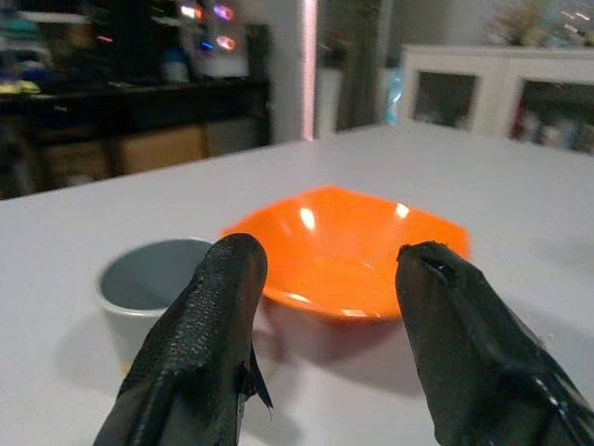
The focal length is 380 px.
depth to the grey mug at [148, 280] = 25.7 cm
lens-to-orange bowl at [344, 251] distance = 37.2 cm
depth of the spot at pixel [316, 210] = 38.3 cm
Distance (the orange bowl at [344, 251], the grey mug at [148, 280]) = 18.7 cm
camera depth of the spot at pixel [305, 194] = 38.4 cm
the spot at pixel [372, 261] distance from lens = 36.1 cm
